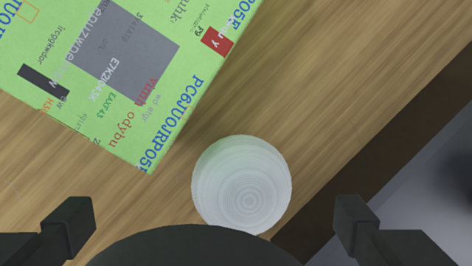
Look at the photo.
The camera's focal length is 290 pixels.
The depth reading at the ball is 13.6 cm.
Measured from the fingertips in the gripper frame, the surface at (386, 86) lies 11.4 cm right, 4.7 cm up and 8.3 cm forward.
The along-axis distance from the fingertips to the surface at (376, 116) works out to 7.9 cm.
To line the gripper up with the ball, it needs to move 1.3 cm right.
